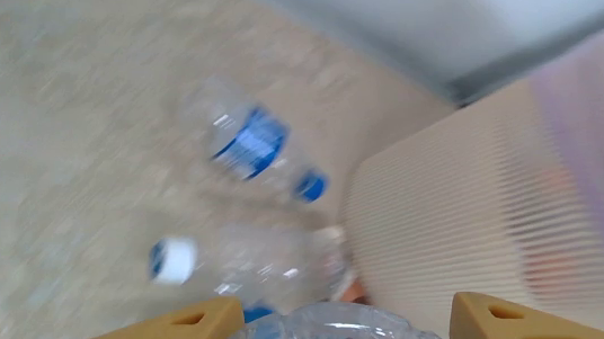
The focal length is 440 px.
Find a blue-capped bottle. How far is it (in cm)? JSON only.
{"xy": [245, 139], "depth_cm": 37.3}
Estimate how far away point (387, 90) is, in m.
0.649
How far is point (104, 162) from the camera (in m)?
0.333
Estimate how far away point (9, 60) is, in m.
0.309
